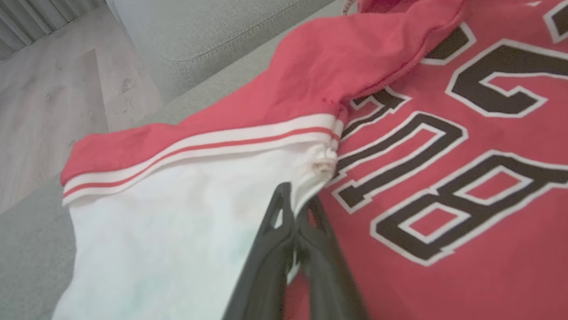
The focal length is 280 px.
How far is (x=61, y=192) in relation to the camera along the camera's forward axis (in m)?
0.207

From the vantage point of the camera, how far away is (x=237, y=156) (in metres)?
0.133

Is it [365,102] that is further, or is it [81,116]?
[81,116]

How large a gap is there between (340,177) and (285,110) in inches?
1.70

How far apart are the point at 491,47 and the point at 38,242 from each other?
27.5cm

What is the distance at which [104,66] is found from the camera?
59.49 inches

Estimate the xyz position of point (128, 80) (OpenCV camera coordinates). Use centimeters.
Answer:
(-68.6, -35.1, 127.9)

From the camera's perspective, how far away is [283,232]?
0.084 metres

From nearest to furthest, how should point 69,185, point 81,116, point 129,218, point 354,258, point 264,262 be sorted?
point 264,262, point 354,258, point 129,218, point 69,185, point 81,116

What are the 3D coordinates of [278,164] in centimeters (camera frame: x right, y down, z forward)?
(-0.2, 0.2, 12.1)

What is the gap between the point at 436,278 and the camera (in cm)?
8.3

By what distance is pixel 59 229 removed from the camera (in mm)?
173

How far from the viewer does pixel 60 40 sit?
7.401ft

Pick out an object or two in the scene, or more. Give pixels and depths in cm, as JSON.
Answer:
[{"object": "wooden floor", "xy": [10, 110], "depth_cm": 155.6}]

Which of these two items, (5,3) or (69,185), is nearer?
(69,185)

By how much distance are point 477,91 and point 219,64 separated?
352 millimetres

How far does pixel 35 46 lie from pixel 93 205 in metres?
3.217

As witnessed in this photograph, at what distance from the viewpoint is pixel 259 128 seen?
13.7cm
